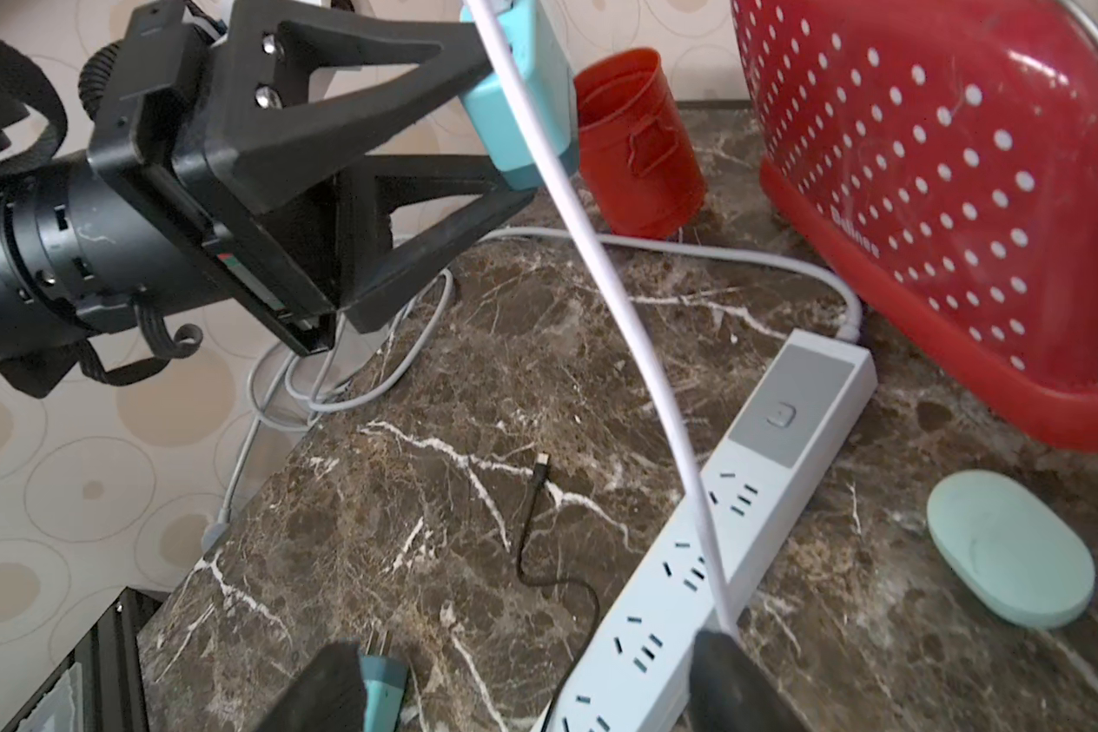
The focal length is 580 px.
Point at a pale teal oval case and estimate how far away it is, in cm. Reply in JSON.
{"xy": [1008, 550], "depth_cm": 23.3}
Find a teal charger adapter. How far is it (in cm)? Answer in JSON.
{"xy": [547, 82], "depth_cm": 17.4}
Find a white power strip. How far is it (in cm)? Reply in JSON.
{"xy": [686, 583], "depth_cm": 28.6}
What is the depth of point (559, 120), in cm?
18.0
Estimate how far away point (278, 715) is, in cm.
7.5
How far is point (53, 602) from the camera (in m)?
0.58
